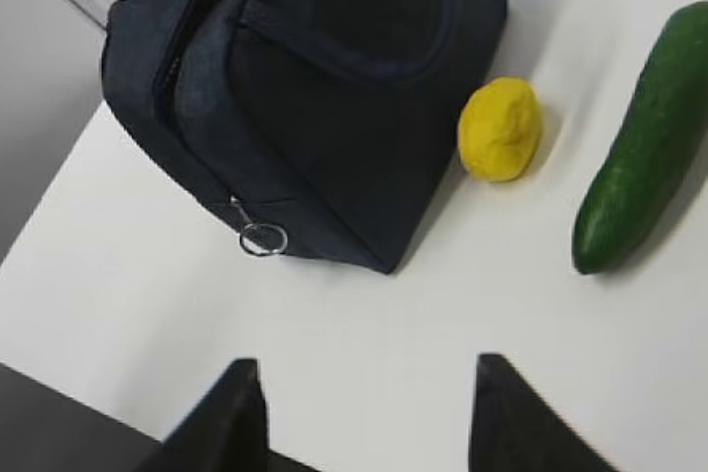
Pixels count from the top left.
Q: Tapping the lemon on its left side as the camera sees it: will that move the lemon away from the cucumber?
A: no
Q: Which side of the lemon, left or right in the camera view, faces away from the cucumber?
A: left
